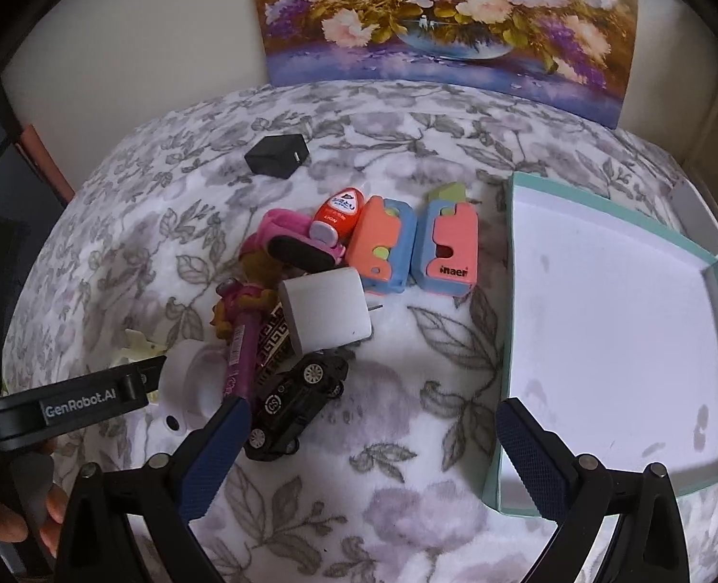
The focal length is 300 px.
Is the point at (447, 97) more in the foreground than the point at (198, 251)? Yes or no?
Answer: no
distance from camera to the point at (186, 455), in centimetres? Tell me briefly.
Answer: About 6.3cm from the camera.
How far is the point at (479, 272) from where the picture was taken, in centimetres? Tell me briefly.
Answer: 19.2cm or so.
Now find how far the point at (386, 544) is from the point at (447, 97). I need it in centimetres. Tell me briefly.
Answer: Close to 46.6cm.
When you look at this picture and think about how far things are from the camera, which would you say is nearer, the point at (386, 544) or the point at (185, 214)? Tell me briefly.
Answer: Should be the point at (386, 544).
